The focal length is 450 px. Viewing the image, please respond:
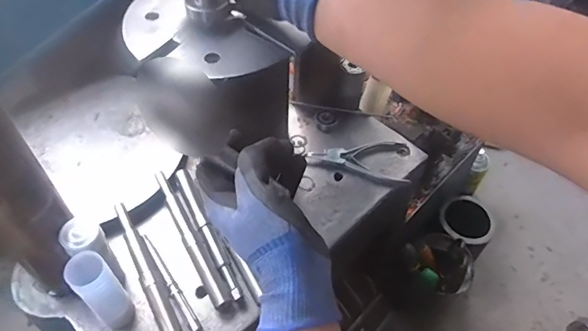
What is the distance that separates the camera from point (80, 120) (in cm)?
61.2

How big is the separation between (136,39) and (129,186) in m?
0.181

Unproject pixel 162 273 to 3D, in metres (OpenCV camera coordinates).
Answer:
(-0.144, 0.118, 0.490)

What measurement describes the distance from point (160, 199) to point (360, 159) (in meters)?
0.264

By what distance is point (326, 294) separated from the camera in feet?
1.140

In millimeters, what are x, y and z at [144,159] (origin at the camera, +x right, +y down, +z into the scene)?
(-190, -8, 574)

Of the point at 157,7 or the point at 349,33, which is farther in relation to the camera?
the point at 157,7

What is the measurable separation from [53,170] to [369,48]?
41.9 cm

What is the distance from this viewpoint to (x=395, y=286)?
92.1 centimetres

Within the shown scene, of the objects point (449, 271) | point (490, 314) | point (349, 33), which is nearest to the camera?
point (349, 33)

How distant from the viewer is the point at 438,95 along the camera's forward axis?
35.0cm

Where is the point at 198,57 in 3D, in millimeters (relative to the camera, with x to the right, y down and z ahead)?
(-95, -107, 446)

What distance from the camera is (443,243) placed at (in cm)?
86.0

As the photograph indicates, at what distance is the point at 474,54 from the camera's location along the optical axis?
31.2 centimetres

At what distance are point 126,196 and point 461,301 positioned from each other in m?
0.718

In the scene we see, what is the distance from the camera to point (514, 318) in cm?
92.5

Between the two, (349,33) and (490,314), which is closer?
(349,33)

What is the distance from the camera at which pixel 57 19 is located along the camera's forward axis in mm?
660

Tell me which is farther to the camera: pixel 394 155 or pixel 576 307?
pixel 576 307

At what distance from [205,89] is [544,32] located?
12.02 inches

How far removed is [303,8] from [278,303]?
0.832ft

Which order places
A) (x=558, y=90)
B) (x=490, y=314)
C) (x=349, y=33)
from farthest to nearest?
1. (x=490, y=314)
2. (x=349, y=33)
3. (x=558, y=90)

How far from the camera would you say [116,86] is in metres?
0.647
